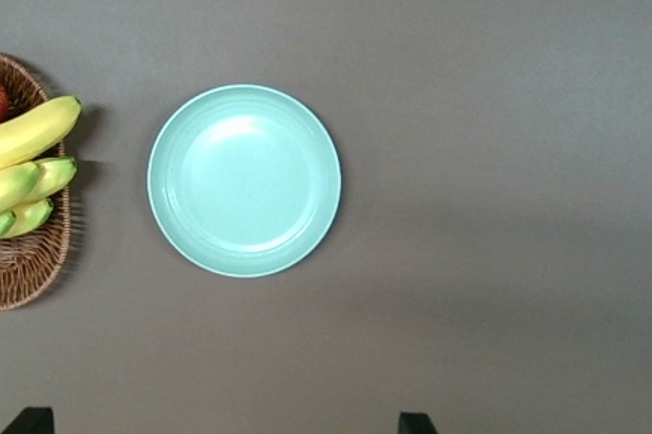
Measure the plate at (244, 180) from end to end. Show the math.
Real span ≈ 20.0 cm
Edge pixels: (147, 180), (341, 180)
Apparent span = 341 - 147 = 194 px
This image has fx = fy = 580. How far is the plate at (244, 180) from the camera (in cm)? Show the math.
Depth = focal length * real span / apparent span = 580 * 20.0 / 194 = 59.8 cm
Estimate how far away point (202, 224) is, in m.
0.629
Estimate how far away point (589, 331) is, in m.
0.637
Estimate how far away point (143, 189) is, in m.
0.631
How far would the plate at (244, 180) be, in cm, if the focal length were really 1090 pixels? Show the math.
Depth = focal length * real span / apparent span = 1090 * 20.0 / 194 = 112.4 cm
